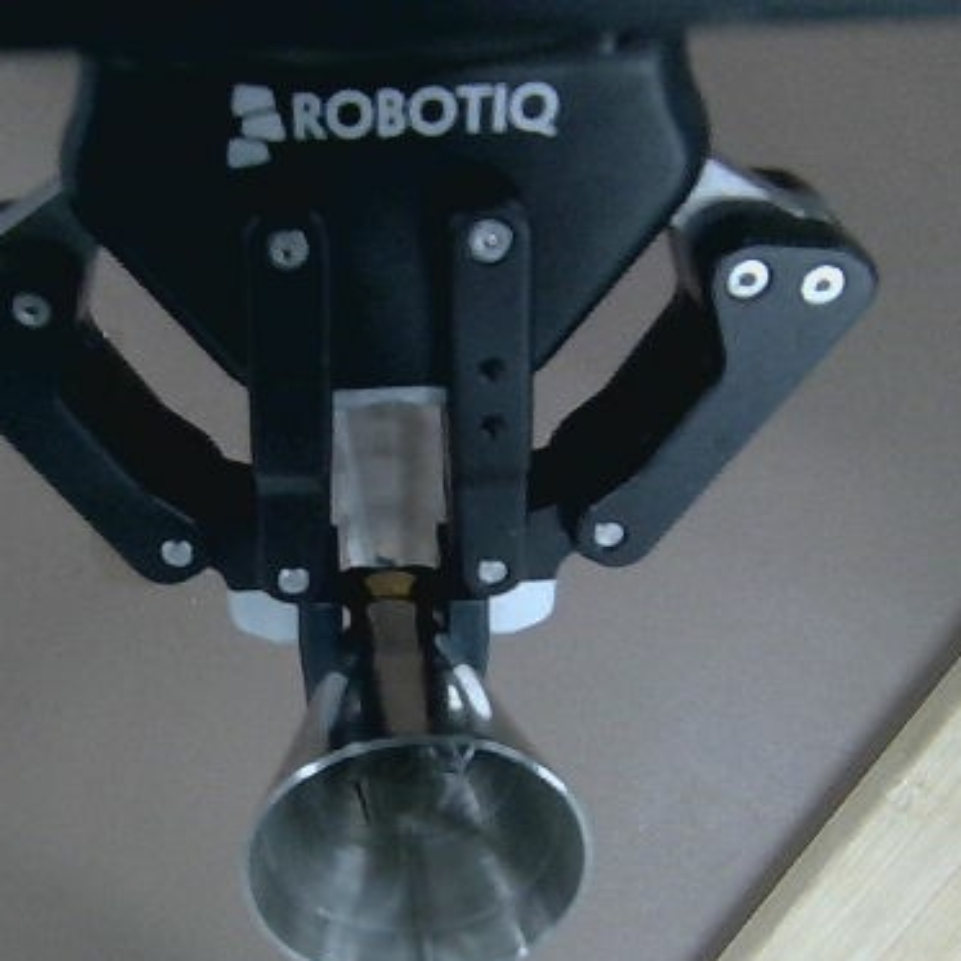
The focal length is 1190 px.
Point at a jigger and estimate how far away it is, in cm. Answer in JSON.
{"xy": [416, 851], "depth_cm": 17.8}
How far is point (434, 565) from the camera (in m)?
0.19
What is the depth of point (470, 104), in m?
0.14
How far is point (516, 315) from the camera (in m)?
0.15
